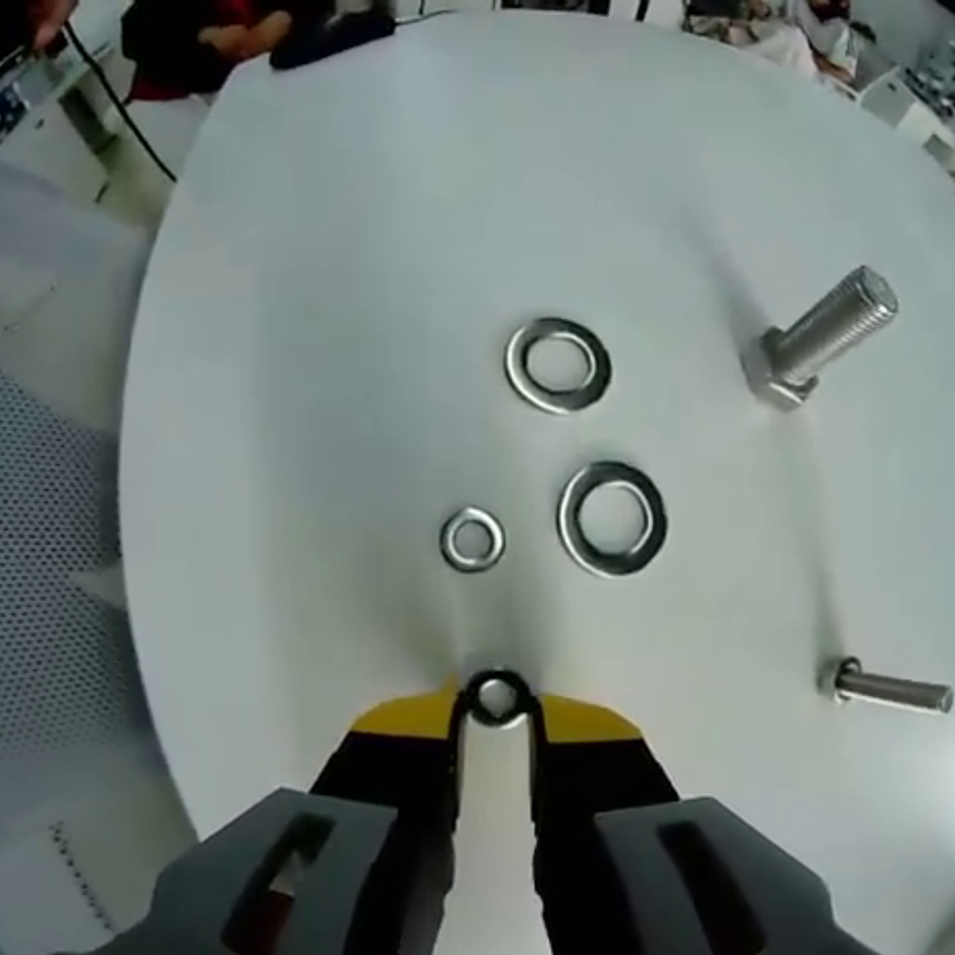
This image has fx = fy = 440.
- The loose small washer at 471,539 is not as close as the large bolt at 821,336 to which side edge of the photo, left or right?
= right
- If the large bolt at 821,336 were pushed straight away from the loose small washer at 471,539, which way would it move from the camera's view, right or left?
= right
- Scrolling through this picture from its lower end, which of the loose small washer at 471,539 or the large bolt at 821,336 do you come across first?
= the loose small washer
